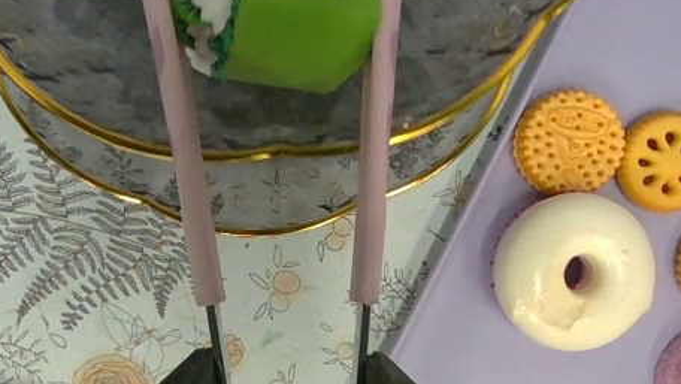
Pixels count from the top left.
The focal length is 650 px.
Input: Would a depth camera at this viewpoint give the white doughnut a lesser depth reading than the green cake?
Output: no
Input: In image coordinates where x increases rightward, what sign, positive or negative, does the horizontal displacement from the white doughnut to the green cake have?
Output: negative
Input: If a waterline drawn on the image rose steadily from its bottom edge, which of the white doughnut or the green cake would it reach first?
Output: the white doughnut
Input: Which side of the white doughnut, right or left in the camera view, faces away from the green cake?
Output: right
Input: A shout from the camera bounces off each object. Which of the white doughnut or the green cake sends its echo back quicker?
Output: the green cake
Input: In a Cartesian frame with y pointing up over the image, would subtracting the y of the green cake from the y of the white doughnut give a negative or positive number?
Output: negative
